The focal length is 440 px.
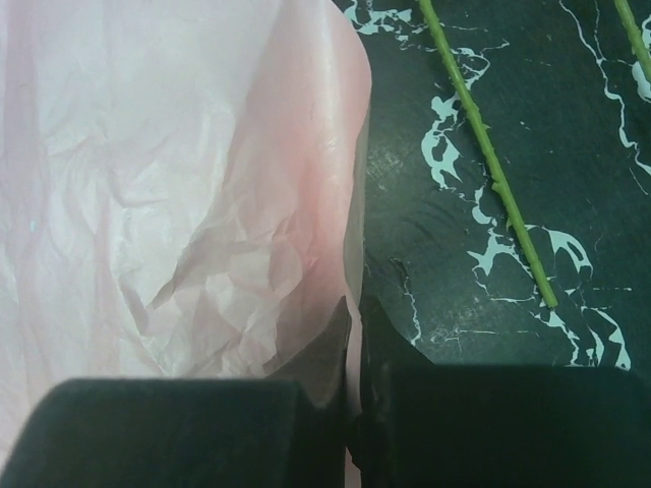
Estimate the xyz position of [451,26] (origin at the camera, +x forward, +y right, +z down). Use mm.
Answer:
(201, 59, -101)

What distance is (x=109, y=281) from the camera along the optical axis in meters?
0.20

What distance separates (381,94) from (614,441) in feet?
0.63

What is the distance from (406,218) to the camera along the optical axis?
0.20 m

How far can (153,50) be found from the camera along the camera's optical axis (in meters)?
0.20

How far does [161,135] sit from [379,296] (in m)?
0.12

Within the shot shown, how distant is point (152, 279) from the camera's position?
0.646ft

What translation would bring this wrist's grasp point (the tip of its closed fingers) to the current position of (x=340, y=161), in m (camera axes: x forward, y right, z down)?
(0.039, -0.005, -0.056)

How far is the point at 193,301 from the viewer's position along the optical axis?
0.649ft

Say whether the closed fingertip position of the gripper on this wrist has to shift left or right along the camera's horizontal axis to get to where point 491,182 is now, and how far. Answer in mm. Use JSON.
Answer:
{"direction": "right", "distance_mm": 66}

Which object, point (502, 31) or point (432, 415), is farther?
point (502, 31)

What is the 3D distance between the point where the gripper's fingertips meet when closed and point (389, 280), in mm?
56

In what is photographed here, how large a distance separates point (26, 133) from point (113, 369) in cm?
11.0

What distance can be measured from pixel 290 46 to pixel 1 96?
129mm

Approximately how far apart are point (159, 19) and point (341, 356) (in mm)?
175

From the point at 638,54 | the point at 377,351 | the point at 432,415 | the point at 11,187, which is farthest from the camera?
the point at 11,187

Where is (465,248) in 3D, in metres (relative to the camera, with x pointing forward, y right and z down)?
(0.200, 0.065, 0.002)

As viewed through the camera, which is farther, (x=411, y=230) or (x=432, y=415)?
(x=411, y=230)

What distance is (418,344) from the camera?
0.20m

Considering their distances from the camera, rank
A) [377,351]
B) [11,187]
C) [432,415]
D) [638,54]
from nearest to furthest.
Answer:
[432,415], [377,351], [638,54], [11,187]

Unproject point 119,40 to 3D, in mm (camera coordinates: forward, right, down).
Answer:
(198, -88, -88)

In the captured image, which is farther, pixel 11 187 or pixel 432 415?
pixel 11 187

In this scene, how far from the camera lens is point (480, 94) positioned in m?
0.20

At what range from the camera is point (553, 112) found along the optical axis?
199 millimetres

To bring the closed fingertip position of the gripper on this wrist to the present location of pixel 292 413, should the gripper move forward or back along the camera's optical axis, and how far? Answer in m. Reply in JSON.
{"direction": "back", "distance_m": 0.111}

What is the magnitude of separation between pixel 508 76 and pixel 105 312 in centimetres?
21.1

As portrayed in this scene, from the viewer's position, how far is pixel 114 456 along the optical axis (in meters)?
0.03
